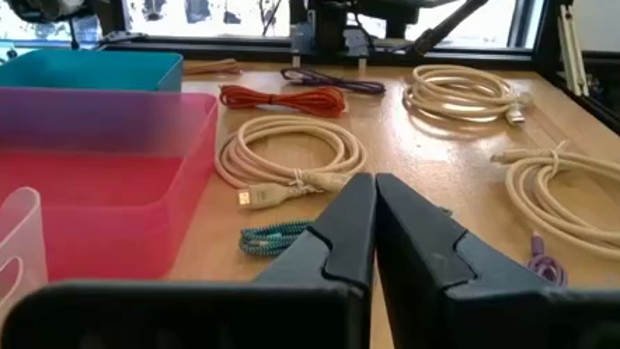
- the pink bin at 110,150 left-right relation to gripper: left
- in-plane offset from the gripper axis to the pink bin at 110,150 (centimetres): left: 23.1 / down: 13.4
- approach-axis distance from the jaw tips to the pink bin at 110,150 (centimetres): 31.7
